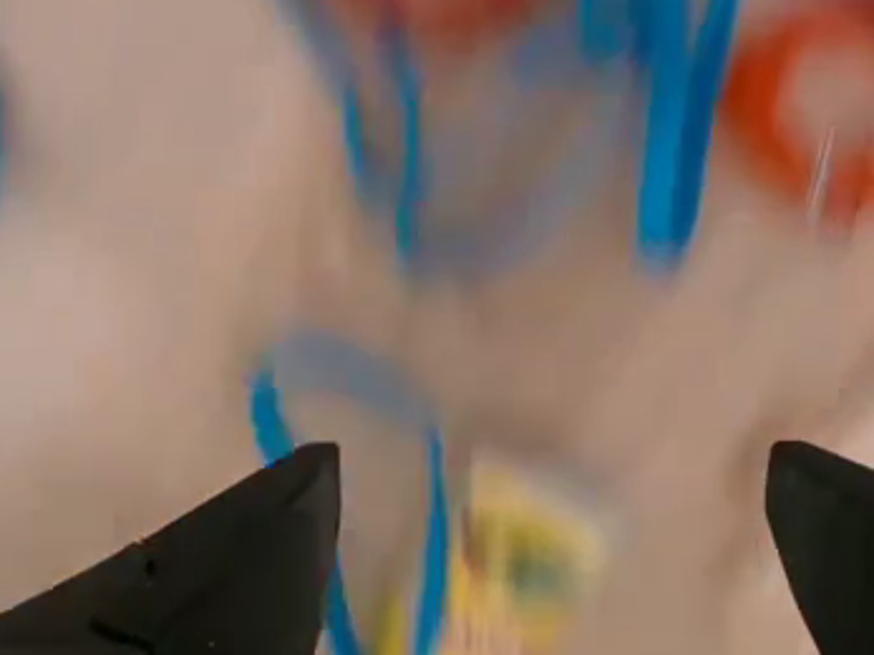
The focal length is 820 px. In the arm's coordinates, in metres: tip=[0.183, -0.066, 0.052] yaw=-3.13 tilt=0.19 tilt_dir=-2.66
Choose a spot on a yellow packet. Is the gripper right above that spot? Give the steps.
Yellow packet: pixel (489, 623)
Spot straight below the gripper: (483, 342)
Error right in the image ~ 0.001 m
Error up in the image ~ -0.066 m
Image right, in the arm's axes = (cos(yaw), sin(yaw)) = (cos(-3.13), sin(-3.13)) = (-1.000, -0.012)
Image up, in the arm's axes = (-sin(yaw), cos(yaw)) = (0.012, -1.000)
Move = error right * image right + error up * image up = 0.001 * (-1.000, -0.012) + (-0.066) * (0.012, -1.000) = (-0.002, 0.066) m
New position = tip + move = (0.183, -0.066) + (-0.002, 0.066) = (0.181, 0.000) m
Length of the move = sqrt((-0.002)**2 + 0.066**2) = 0.066 m
Lined up (within 0.02 m)? 0.066 >= 0.02, so no
